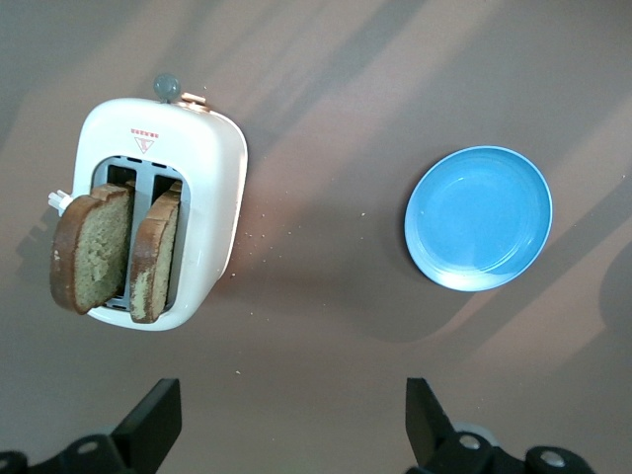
Question: If a marble started at the toaster and rolled straight toward the right edge of the photo, would it cross the photo's centre line?
(A) no
(B) yes
Answer: B

Question: If the toaster were pushed a little toward the left edge of the frame, would it get farther from the centre?
(A) yes
(B) no
Answer: A

